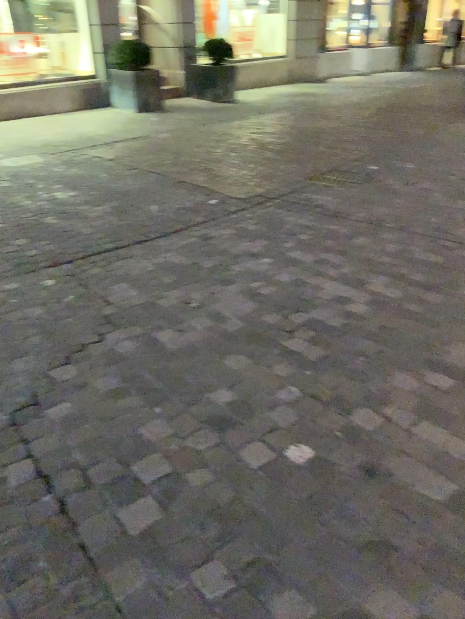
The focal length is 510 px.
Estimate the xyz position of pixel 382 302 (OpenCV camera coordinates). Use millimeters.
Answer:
(779, -3, 2648)

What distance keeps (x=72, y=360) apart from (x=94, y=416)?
0.41 metres

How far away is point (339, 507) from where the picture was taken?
1.50 metres

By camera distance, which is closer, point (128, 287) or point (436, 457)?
point (436, 457)

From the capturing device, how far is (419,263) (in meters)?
3.09

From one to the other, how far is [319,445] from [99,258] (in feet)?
6.66

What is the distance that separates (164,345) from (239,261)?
1.02 m

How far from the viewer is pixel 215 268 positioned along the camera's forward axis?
309 cm

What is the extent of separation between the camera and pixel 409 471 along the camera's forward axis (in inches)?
64.0

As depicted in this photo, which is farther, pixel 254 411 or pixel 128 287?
pixel 128 287

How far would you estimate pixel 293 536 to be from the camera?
55.8 inches

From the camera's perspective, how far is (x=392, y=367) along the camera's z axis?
2133mm

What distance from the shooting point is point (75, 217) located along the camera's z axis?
3.91m

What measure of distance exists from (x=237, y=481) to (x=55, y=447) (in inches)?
25.3

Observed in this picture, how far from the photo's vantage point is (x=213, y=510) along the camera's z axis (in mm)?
1503

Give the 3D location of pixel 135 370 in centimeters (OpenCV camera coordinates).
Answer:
(-40, 28, 216)

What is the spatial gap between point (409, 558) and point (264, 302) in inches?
59.9

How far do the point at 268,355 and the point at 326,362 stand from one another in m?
0.25

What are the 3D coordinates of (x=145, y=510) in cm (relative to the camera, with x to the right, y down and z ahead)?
(-25, 61, 151)

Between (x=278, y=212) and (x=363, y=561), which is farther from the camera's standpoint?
(x=278, y=212)

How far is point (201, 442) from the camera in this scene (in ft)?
5.78

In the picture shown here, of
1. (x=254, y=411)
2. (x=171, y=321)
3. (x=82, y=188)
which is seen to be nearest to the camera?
(x=254, y=411)

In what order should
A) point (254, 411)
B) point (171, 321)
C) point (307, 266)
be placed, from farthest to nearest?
point (307, 266) → point (171, 321) → point (254, 411)
